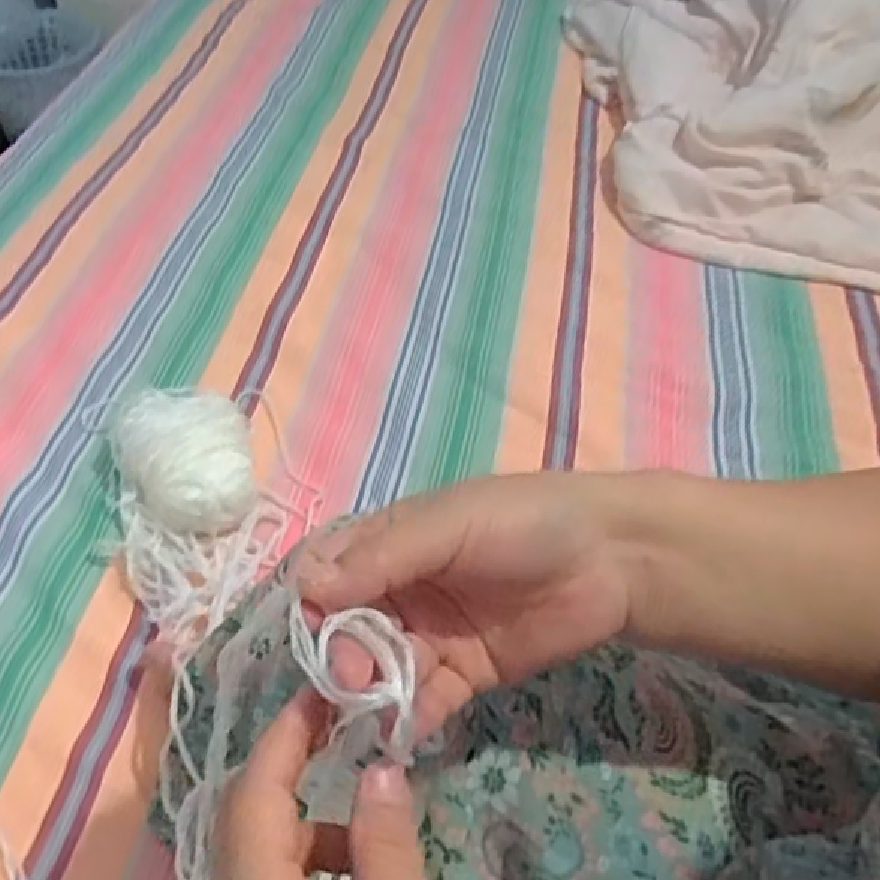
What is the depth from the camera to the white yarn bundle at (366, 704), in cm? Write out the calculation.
Edges: (379, 610), (379, 751)
Physical size parallel to the image plane ≈ 4.4 cm
Size in the image = 751 − 610 = 141 px
Focal length ≈ 880 px
Distance from the camera = focal length × physical size ÷ size in the image = 880 × 4.4 ÷ 141 = 27.5 cm
